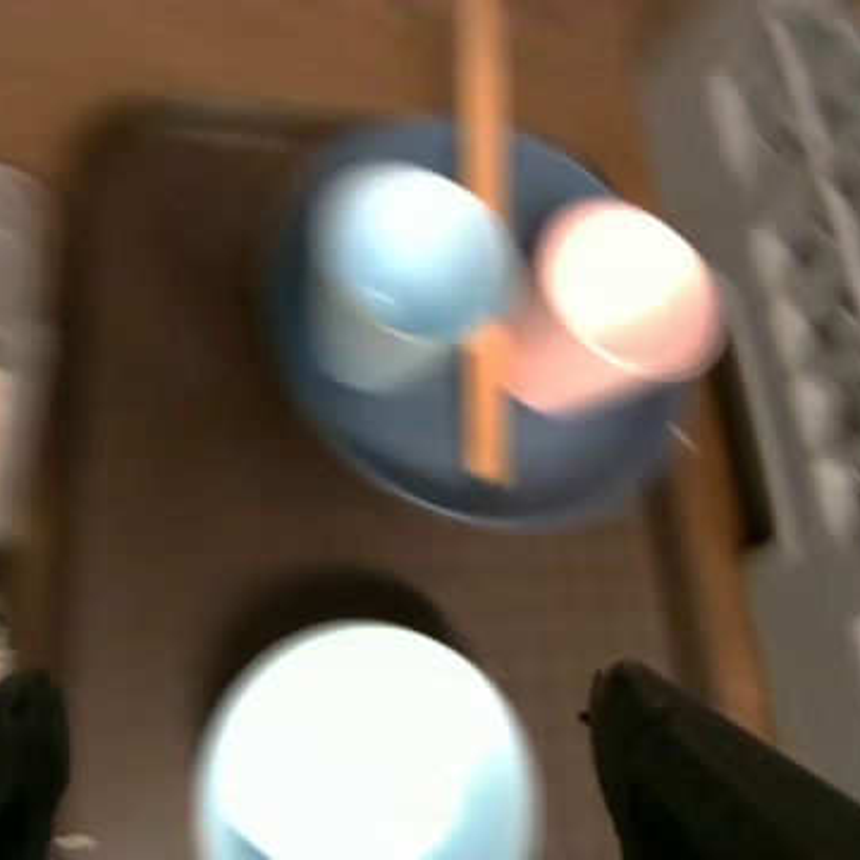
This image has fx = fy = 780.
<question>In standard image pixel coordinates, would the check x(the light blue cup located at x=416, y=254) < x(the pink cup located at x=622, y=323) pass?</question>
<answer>yes</answer>
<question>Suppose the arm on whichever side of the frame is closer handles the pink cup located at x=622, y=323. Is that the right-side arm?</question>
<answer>yes</answer>
